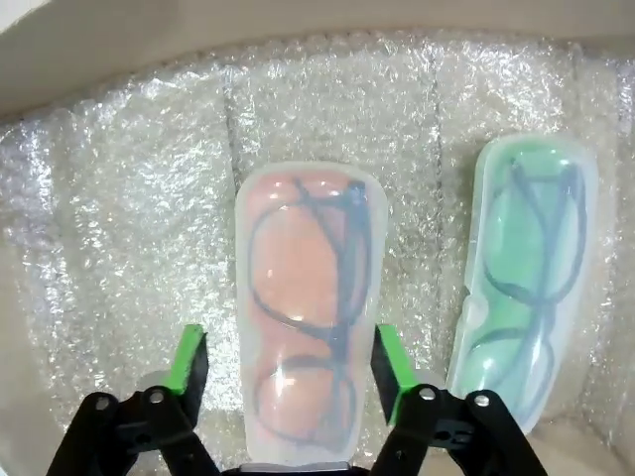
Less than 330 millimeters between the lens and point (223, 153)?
yes

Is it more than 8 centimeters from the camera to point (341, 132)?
yes

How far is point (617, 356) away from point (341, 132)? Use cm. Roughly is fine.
I get 21 centimeters.

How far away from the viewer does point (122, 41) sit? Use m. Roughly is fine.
Roughly 0.10 meters.

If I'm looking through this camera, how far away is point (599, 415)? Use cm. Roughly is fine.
I'd estimate 17 centimeters.

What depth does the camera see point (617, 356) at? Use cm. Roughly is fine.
Around 16 centimeters.

